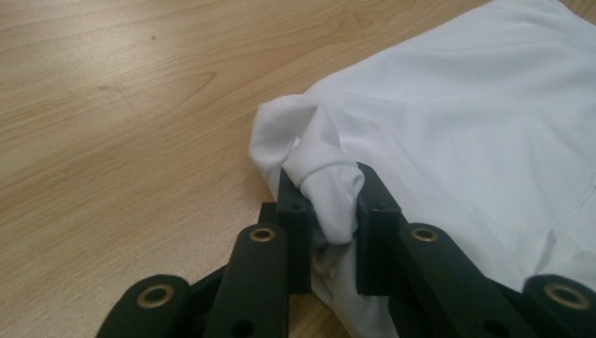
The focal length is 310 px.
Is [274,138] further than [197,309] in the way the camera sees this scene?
Yes

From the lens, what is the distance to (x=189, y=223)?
10.3cm

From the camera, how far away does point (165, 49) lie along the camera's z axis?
0.475ft

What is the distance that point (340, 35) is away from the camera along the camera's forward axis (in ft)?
0.58

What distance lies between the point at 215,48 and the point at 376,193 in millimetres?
115

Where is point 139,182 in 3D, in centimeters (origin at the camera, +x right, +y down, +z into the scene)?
(-5.6, 0.5, 10.8)

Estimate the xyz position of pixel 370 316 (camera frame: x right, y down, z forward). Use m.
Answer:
(0.019, 0.038, 0.078)

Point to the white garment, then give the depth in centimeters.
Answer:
(450, 127), 14.2 centimeters

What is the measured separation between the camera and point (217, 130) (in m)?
0.13

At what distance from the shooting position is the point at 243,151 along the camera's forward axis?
12.3cm

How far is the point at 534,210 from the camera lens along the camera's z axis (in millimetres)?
115

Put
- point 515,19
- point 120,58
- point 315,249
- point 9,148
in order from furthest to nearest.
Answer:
point 515,19
point 120,58
point 9,148
point 315,249

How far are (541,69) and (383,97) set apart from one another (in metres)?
0.11

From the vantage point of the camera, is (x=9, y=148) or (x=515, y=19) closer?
(x=9, y=148)

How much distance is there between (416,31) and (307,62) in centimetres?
8.7

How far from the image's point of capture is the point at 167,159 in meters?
0.11

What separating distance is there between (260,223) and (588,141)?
0.18 metres

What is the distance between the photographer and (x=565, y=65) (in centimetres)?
18.3
